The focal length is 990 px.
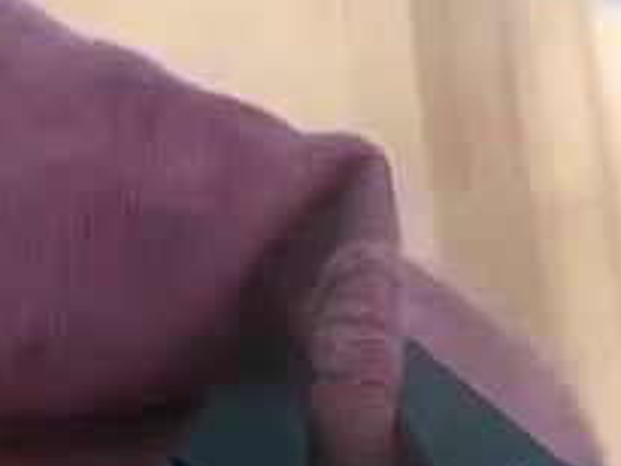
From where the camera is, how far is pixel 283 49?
0.779ft

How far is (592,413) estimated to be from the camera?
23.7 cm

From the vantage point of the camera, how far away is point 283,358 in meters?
0.096

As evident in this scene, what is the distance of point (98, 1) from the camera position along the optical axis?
0.225 m

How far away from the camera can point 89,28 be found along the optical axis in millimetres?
222

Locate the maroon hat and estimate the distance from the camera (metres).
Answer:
(337,307), 0.095 metres

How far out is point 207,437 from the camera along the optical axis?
0.077 m

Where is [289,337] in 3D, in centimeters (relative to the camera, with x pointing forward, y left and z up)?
(10.1, 0.2, -1.1)

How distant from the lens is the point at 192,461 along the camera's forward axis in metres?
0.073

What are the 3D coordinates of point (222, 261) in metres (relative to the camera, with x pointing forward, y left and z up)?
(0.103, 0.010, -0.003)

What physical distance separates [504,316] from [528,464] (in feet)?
0.536

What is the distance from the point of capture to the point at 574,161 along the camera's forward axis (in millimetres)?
256

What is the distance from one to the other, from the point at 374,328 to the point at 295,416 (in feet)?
0.046
